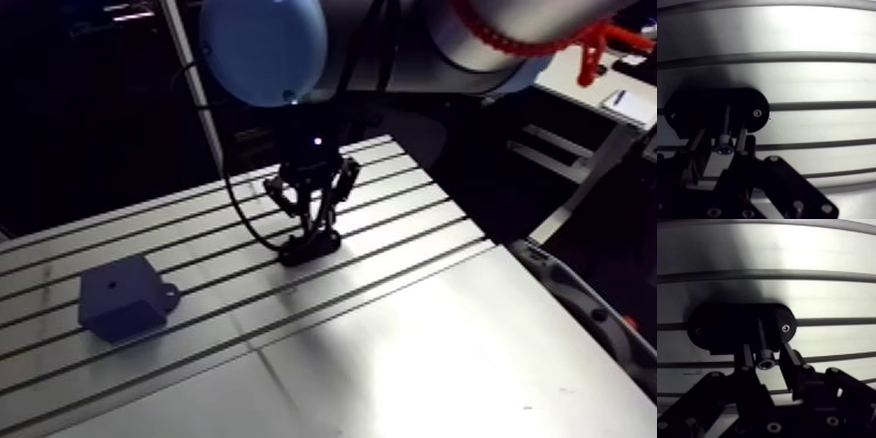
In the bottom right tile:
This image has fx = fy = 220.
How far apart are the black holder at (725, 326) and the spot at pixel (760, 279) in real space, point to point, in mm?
The vector from the black holder at (725, 326) to the spot at pixel (760, 279) has a length of 53 mm.

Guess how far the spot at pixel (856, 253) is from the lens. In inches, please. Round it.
Measured from the camera, the spot at pixel (856, 253) is 8 in away.

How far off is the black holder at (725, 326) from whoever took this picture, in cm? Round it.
From where the picture was taken, the black holder at (725, 326) is about 20 cm away.

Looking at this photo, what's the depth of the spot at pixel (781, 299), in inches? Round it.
The z-distance from the camera to the spot at pixel (781, 299) is 8 in.

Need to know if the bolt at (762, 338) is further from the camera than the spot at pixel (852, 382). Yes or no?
Yes

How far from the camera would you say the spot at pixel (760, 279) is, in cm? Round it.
The spot at pixel (760, 279) lies at roughly 20 cm from the camera.

